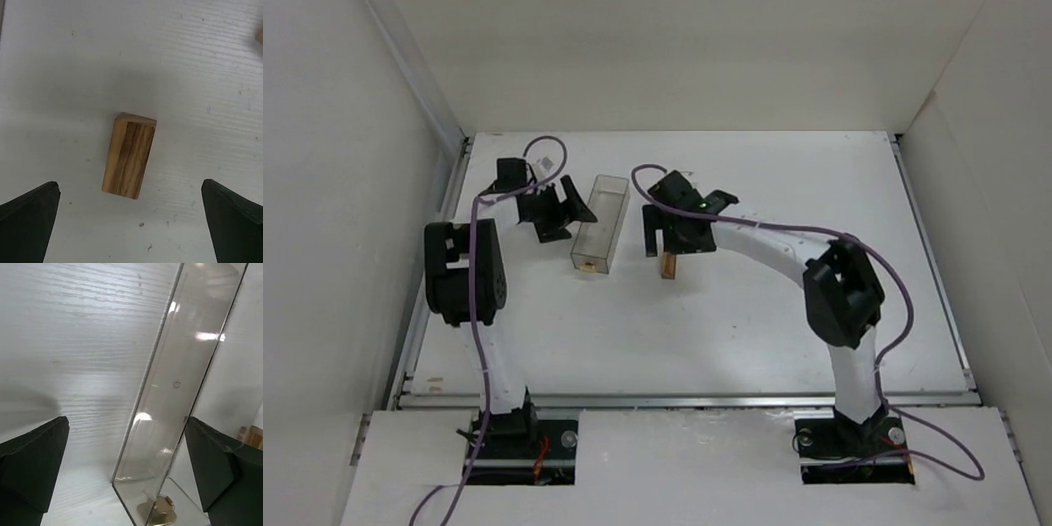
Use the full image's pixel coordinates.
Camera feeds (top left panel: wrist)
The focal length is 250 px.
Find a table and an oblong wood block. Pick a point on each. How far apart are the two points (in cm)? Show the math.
Table: at (219, 126), depth ≈ 19.7 cm
Oblong wood block: at (129, 156), depth ≈ 18.4 cm
Difference across the image ≈ 7.5 cm
Depth difference = 19.7 - 18.4 = 1.3 cm
Straight-line distance = √(difference across the image² + depth difference²) = √(7.5² + 1.3²) = 7.6 cm
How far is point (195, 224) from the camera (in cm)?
22.9
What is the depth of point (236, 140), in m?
0.199
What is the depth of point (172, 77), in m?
0.190
